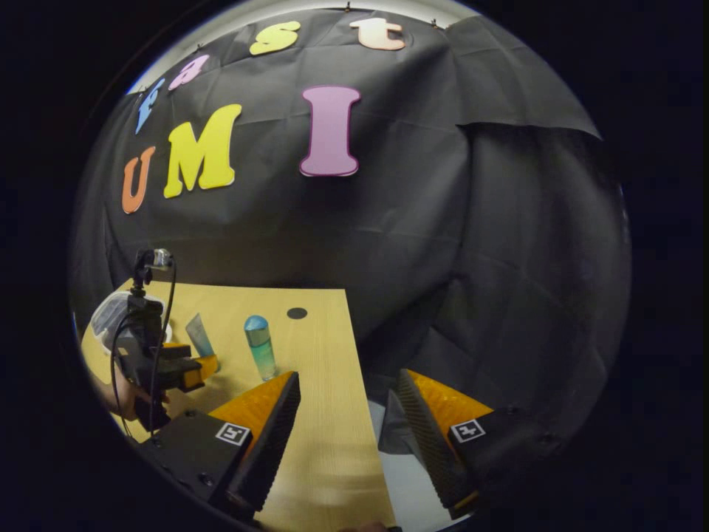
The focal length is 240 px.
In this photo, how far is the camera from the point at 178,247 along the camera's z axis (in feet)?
2.106

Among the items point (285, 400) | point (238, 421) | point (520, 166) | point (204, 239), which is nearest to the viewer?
point (238, 421)

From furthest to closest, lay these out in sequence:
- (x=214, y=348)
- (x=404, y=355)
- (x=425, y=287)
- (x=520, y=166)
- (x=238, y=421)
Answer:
(x=404, y=355)
(x=425, y=287)
(x=520, y=166)
(x=214, y=348)
(x=238, y=421)

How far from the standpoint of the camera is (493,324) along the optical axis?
25.45 inches

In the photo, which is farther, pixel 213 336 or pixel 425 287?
pixel 425 287

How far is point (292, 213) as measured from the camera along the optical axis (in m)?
0.625

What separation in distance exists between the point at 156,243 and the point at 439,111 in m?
1.144

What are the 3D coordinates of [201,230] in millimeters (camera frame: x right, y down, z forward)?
(-496, -132, 626)

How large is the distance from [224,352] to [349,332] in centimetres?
29.8

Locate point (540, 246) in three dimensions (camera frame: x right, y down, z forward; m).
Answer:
(0.533, -0.066, 0.500)

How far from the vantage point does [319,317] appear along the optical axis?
0.581 m

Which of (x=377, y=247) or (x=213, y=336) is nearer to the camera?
(x=213, y=336)

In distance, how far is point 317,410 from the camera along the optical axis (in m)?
0.311

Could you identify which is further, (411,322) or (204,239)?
(411,322)

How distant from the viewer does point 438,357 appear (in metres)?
0.855

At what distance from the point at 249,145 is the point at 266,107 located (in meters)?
0.153

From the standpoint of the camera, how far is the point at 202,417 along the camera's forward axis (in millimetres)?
61

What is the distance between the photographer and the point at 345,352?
1.505 ft

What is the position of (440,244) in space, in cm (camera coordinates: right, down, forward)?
(29.2, -8.2, 74.3)

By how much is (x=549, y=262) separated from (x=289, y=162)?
2.593ft

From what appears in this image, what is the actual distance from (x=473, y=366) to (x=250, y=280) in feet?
2.864

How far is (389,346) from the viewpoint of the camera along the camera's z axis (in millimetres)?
881

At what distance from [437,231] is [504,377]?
62.5 centimetres
